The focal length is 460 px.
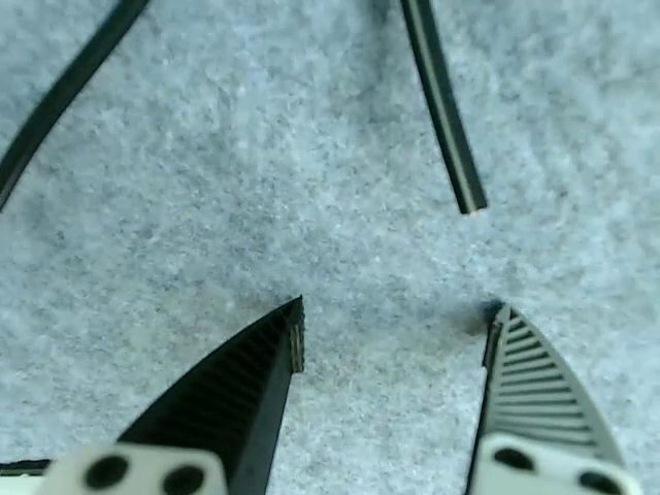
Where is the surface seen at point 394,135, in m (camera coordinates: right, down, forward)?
(0.013, -0.023, 0.094)

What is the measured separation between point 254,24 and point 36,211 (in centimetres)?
7.4

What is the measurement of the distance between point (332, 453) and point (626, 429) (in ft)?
0.297

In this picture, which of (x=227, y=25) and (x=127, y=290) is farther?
(x=127, y=290)

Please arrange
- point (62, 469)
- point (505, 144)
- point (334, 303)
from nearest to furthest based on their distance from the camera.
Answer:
point (62, 469) → point (505, 144) → point (334, 303)

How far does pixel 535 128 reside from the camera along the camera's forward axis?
8.9 cm

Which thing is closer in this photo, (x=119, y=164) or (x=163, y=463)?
(x=163, y=463)

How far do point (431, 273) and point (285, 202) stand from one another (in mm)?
39

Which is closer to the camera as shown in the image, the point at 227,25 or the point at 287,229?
the point at 227,25

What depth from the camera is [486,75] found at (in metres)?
0.085

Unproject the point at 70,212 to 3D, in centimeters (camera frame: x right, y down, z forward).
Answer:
(-6.4, -0.9, 11.5)

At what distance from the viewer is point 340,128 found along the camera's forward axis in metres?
0.095

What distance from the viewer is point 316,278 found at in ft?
0.388

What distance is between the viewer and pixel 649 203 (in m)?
0.095

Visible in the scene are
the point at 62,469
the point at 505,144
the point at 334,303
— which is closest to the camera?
the point at 62,469

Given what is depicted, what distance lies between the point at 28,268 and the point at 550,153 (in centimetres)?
13.2

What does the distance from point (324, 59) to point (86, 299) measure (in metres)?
0.095

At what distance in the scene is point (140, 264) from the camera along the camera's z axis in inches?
4.81

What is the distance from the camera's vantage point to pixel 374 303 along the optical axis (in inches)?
4.74

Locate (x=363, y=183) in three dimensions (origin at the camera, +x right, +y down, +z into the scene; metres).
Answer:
(0.007, -0.014, 0.101)

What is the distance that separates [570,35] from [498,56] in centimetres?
1.2

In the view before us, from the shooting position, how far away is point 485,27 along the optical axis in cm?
8.1

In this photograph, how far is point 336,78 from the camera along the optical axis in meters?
0.089
